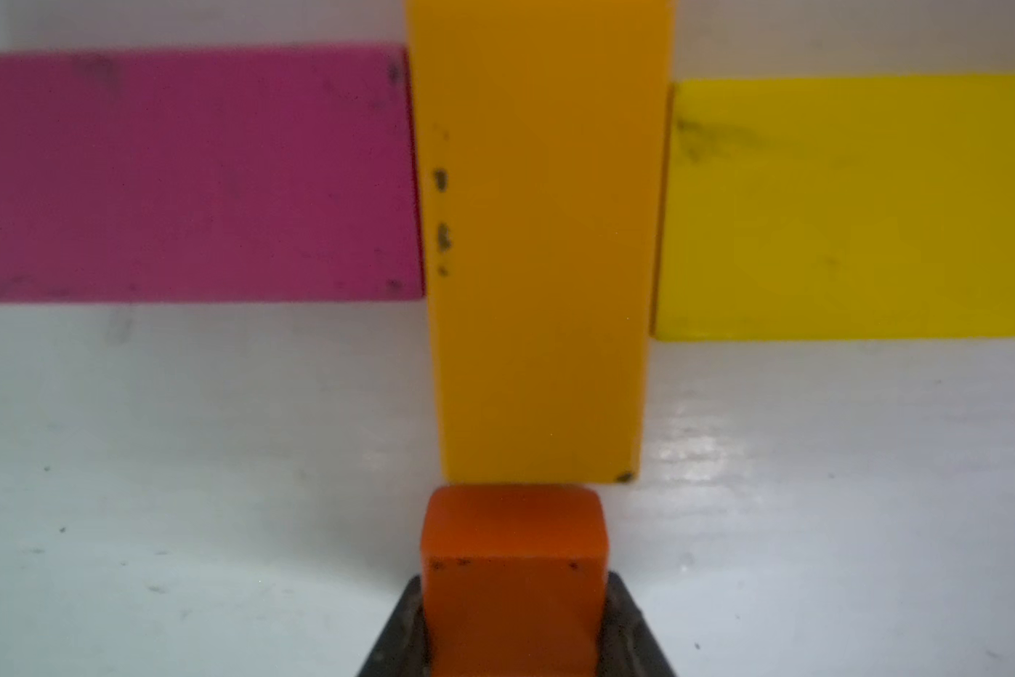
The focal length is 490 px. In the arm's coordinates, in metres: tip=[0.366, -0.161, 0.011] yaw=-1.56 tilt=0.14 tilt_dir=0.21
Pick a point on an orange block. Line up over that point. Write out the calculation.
Orange block: at (511, 647)
Going straight down, the gripper lands at: (518, 598)
Gap right in the image ≈ -0.001 m
Gap up in the image ≈ 0.005 m (measured in the arm's xy plane; from this camera angle, the point appears below the landing spot)
Image right, in the arm's axes = (cos(yaw), sin(yaw)) = (cos(-1.56), sin(-1.56)) = (0.011, -1.000)
Image up, in the arm's axes = (-sin(yaw), cos(yaw)) = (1.000, 0.011)
Move = gap right × image right + gap up × image up = -0.001 × (0.011, -1.000) + 0.005 × (1.000, 0.011) = (0.005, 0.001) m
New position = tip + move = (0.366, -0.161) + (0.005, 0.001) = (0.371, -0.160) m
Length of the move = √(0.005² + 0.001²) = 0.005 m
Already lined up (within 0.02 m)? 0.005 < 0.02, so yes
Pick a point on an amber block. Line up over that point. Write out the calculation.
Amber block: at (537, 194)
Going straight down, the gripper lands at: (518, 598)
Gap right in the image ≈ 0.003 m
Gap up in the image ≈ 0.073 m
Image right, in the arm's axes = (cos(yaw), sin(yaw)) = (cos(-1.56), sin(-1.56)) = (0.011, -1.000)
Image up, in the arm's axes = (-sin(yaw), cos(yaw)) = (1.000, 0.011)
Move = gap right × image right + gap up × image up = 0.003 × (0.011, -1.000) + 0.073 × (1.000, 0.011) = (0.073, -0.002) m
New position = tip + move = (0.366, -0.161) + (0.073, -0.002) = (0.439, -0.163) m
Length of the move = √(0.073² + (-0.002)²) = 0.073 m
Already lined up (within 0.02 m)? 0.073 ≥ 0.02, so no
